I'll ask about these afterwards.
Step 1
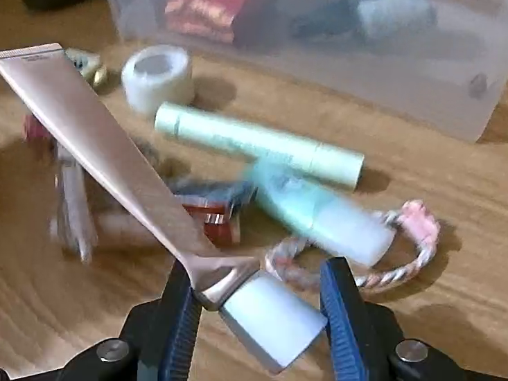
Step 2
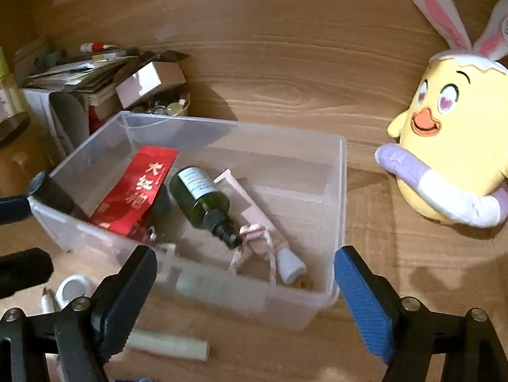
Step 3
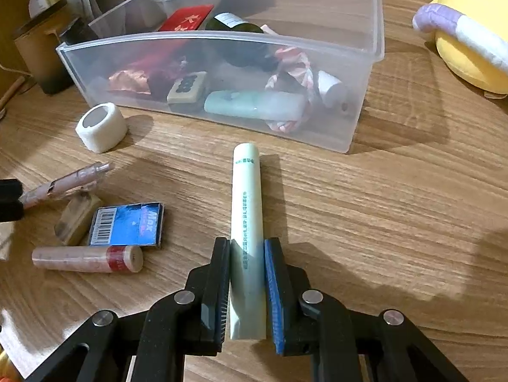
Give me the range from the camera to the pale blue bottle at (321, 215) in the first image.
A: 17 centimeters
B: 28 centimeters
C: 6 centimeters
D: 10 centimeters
A

